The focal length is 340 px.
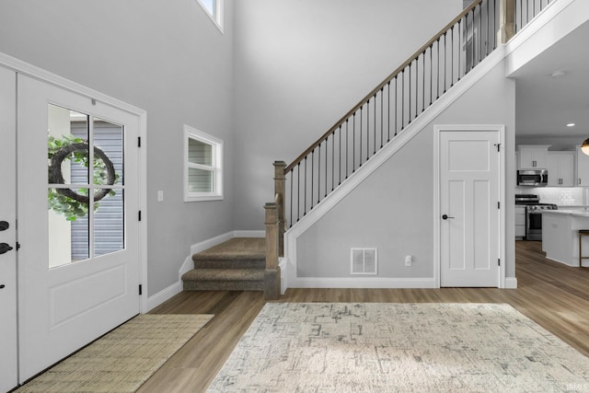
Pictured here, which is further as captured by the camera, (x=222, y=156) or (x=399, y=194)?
(x=222, y=156)

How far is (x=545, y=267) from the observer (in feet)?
18.9

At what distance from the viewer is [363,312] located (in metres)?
3.64

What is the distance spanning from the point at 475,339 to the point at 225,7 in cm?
608

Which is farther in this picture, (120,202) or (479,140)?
(479,140)

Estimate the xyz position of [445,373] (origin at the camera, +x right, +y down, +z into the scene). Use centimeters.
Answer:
(108, 126, 241)

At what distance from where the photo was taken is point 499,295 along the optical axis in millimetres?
4199

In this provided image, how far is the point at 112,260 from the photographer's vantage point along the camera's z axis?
3.13 m

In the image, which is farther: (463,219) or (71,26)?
(463,219)

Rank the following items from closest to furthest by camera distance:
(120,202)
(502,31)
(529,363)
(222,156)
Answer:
(529,363), (120,202), (502,31), (222,156)

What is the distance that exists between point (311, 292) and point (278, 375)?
2.03 metres

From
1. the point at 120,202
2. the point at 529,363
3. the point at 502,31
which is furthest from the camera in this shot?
the point at 502,31

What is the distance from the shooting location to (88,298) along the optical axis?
285cm

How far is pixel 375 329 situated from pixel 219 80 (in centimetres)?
454

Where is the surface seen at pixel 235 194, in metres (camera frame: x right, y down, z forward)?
(-1.13, -0.03, 6.43)

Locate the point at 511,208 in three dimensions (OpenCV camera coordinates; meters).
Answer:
(2.88, 0.16, 4.50)

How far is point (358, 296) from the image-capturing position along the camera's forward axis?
4207 millimetres

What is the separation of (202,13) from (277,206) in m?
3.11

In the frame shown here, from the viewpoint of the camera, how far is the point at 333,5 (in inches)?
247

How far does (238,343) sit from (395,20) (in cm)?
606

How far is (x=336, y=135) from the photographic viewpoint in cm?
623

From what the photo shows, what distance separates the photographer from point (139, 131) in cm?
353

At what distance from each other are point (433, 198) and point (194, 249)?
3.34 m
